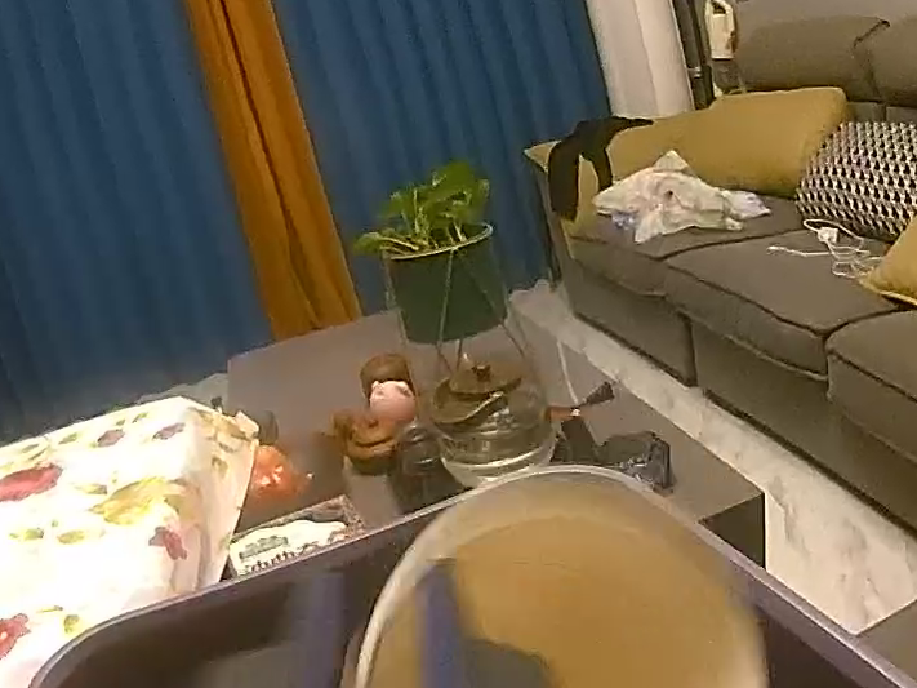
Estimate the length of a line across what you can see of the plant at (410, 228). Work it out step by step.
True size: about 24.4 cm
Opposite edges: (365, 253), (489, 185)
Size in the image = sqrt((489 - 365)^2 + (253 - 185)^2) = 141 px
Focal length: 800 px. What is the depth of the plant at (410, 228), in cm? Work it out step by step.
Distance from the camera = focal length * true size / size in the image = 800 * 24.4 / 141 = 138.4 cm
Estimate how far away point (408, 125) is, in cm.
302.8
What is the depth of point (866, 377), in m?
1.176
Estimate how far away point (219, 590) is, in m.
0.286
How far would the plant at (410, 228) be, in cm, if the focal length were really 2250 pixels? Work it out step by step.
Distance from the camera = focal length * true size / size in the image = 2250 * 24.4 / 141 = 389.4 cm
